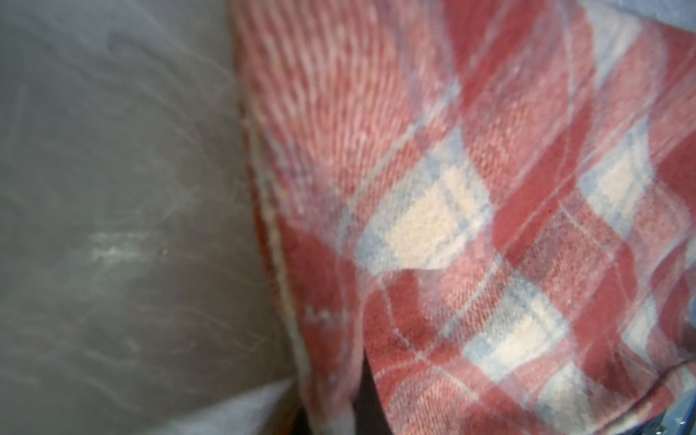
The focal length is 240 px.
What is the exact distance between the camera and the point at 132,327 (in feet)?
0.232

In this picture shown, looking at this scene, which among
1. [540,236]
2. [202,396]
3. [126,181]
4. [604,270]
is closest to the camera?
[126,181]

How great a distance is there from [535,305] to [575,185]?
0.175ft

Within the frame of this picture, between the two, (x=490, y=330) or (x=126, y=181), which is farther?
(x=490, y=330)

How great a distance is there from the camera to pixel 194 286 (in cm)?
7.5

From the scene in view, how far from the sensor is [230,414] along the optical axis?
89 mm

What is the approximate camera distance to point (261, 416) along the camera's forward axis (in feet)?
0.311

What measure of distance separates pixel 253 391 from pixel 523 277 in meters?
0.121

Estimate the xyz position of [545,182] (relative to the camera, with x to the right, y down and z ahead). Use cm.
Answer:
(7.8, -1.1, 9.2)

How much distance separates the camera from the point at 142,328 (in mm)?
72

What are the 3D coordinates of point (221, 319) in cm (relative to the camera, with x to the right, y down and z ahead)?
(-3.9, 3.3, 8.0)

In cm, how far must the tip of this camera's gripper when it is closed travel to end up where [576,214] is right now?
11.9

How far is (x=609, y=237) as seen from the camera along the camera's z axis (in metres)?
0.121

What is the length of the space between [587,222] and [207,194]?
15.9 cm

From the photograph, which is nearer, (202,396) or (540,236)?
(202,396)

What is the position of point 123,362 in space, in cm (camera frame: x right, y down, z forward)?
(-6.4, 4.1, 7.2)

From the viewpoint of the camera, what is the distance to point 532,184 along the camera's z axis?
89 millimetres

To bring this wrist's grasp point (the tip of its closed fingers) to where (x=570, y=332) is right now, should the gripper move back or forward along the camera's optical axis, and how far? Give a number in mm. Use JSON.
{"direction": "forward", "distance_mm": 35}

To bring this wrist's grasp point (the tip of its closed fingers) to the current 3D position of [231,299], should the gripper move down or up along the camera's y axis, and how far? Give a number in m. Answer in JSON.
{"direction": "up", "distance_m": 0.024}

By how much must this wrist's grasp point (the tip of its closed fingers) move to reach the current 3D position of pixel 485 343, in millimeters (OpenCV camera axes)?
(68, 5, 18)

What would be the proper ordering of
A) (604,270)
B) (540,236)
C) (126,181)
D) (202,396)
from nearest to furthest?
(126,181), (202,396), (540,236), (604,270)

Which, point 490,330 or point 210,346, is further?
point 490,330

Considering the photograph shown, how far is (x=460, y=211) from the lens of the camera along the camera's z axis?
80mm

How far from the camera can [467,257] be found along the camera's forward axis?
93mm

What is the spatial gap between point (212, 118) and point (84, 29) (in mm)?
29

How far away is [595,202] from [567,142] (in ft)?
0.151
